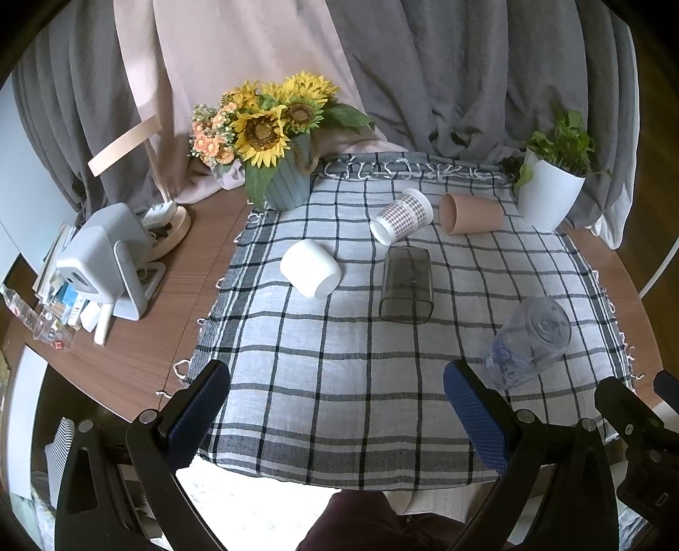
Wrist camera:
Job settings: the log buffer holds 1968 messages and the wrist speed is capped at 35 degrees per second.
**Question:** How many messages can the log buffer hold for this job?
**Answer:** The log buffer can hold 1968 messages.

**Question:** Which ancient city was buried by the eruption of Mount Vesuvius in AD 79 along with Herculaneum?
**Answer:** Pompeii was buried by that eruption along with Herculaneum.

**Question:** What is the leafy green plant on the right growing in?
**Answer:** The leafy green plant is in a white pot.

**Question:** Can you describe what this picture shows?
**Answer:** It shows a wooden table partly covered by a checked cloth with several cups and containers lying on it, along with flowers, a potted plant and a lamp, with curtains behind and black gripper parts in the foreground.

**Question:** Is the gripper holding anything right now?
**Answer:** No, the gripper doesn't appear to be holding anything.

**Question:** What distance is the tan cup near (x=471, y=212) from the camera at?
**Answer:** 37.9 cm

